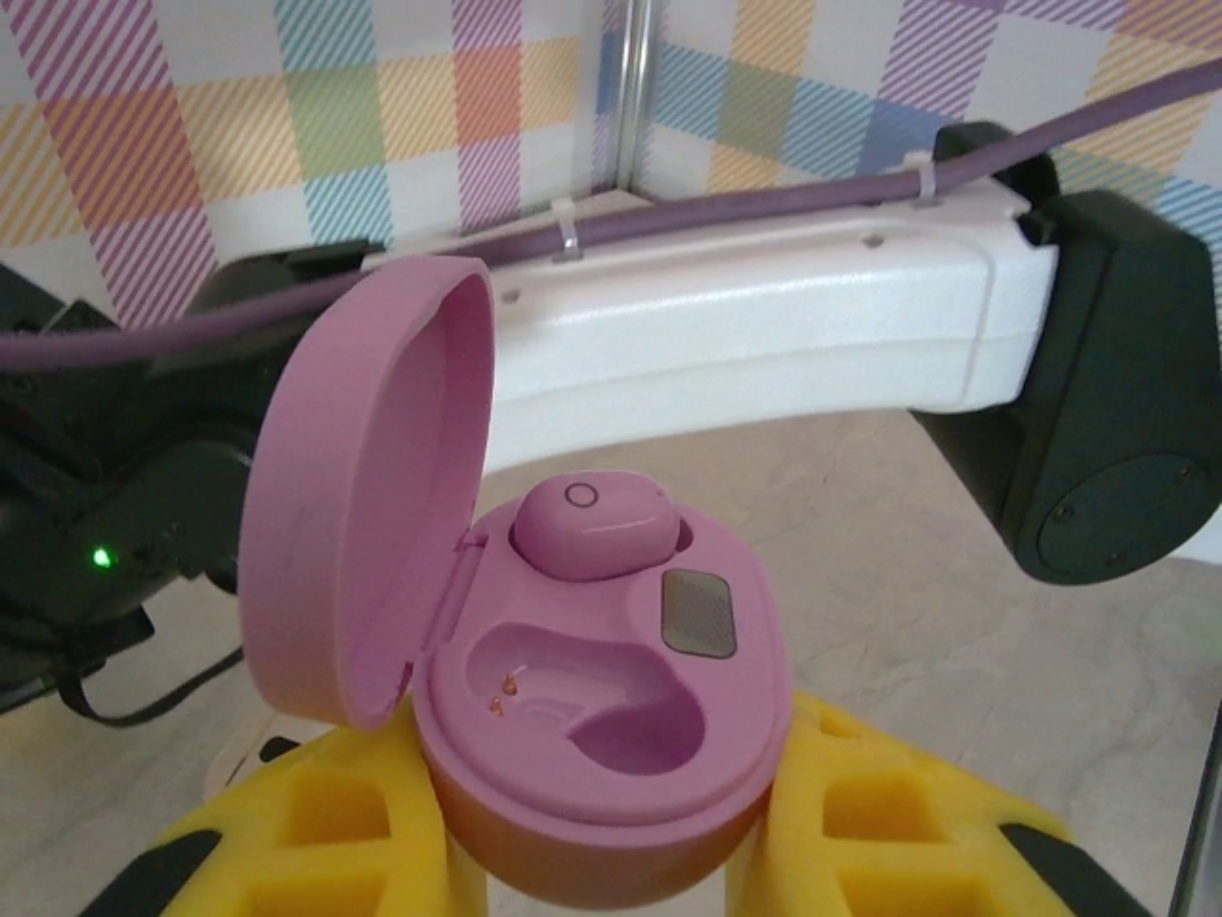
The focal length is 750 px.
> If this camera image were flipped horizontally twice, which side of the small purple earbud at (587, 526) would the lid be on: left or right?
Left.
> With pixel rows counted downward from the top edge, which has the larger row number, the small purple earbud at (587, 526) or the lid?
The small purple earbud.
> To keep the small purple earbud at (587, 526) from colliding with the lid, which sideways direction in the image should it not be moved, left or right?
Left.
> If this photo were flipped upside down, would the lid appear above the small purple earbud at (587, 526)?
No.
